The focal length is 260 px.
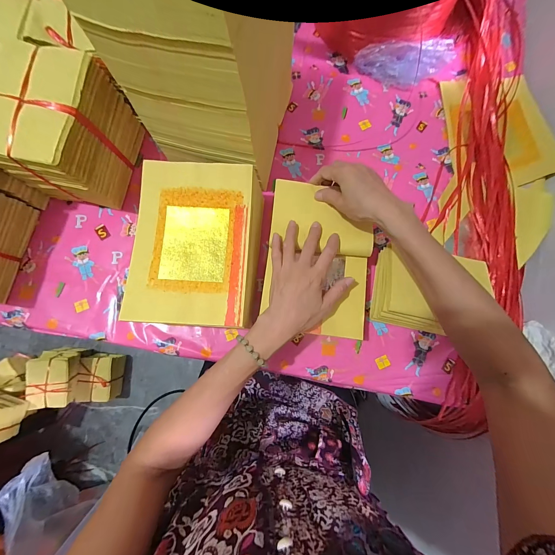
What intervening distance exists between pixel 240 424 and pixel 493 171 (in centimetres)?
63.0

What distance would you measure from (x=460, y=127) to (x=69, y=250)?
737 mm

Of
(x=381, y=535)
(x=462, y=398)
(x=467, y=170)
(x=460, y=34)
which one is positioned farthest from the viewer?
(x=460, y=34)

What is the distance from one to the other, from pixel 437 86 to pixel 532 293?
0.426 m

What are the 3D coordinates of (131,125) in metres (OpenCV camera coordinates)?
(-0.243, -0.253, 0.436)

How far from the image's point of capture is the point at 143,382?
3.622 feet

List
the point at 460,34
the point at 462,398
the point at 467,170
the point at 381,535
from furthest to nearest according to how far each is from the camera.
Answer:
1. the point at 460,34
2. the point at 467,170
3. the point at 462,398
4. the point at 381,535

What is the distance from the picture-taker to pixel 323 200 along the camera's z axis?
0.404 metres

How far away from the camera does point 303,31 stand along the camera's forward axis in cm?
53.3

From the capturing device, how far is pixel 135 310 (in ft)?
1.132

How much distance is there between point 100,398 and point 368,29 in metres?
1.337

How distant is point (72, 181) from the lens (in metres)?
0.358

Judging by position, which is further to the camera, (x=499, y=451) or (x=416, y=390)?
(x=416, y=390)

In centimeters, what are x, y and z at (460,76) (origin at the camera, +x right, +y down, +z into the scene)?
(36.8, -40.4, 52.8)

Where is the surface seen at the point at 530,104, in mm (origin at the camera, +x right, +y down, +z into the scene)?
(470, -321, 488)

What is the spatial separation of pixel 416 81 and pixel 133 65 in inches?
20.11

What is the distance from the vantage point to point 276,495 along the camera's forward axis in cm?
27.0

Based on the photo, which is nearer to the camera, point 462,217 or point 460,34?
point 462,217

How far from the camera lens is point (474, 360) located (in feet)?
0.954

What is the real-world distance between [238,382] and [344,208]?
0.269 m

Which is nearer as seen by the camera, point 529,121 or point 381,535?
point 381,535

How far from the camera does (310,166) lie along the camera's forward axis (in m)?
0.486

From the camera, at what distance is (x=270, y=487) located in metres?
0.280
